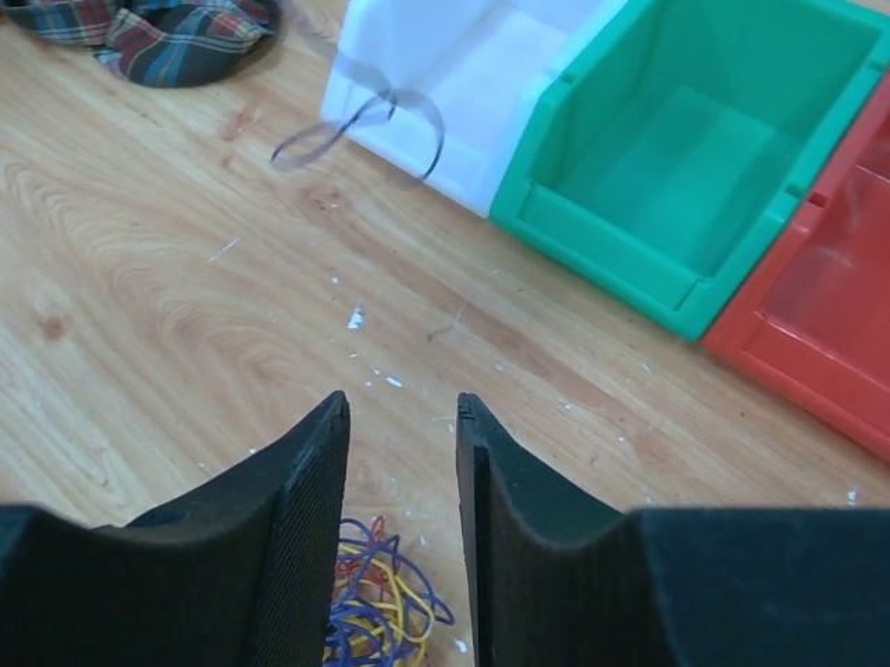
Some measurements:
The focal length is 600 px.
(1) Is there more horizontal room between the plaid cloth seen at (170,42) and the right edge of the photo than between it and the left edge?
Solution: yes
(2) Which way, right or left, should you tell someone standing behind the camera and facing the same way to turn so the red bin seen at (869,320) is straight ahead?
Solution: right
